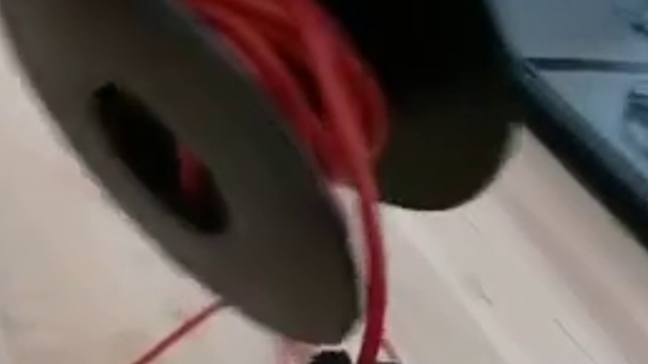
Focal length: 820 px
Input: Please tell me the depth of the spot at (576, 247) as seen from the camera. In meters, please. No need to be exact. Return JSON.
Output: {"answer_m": 0.39}
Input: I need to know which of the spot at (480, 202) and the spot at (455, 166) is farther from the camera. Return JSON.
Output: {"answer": "spot at (480, 202)"}
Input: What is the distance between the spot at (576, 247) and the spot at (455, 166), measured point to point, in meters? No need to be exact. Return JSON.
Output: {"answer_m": 0.30}
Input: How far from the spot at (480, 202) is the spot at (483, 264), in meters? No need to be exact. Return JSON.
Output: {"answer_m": 0.05}
